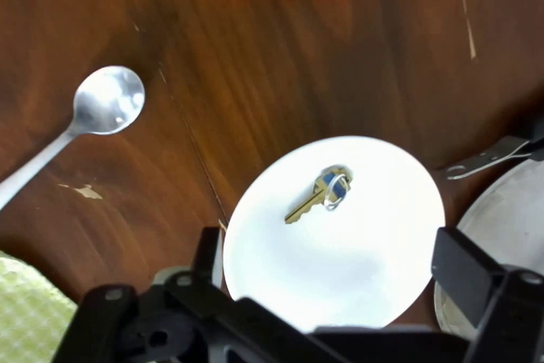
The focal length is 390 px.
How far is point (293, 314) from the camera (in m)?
0.26
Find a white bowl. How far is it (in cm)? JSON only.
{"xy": [331, 269], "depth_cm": 26.6}
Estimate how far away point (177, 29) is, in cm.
21.0
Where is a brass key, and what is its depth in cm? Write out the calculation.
Pixel: (341, 187)
Edges: (285, 220), (349, 174)
Size in pixels = sqrt((349 - 285)**2 + (220 - 174)**2) = 79 px
Actual size ~ 4.9 cm
Distance = focal length * actual size / size in pixels = 390 * 4.9 / 79 = 24.2 cm
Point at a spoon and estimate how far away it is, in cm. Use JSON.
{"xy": [110, 93], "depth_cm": 20.3}
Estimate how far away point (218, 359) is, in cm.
9.6
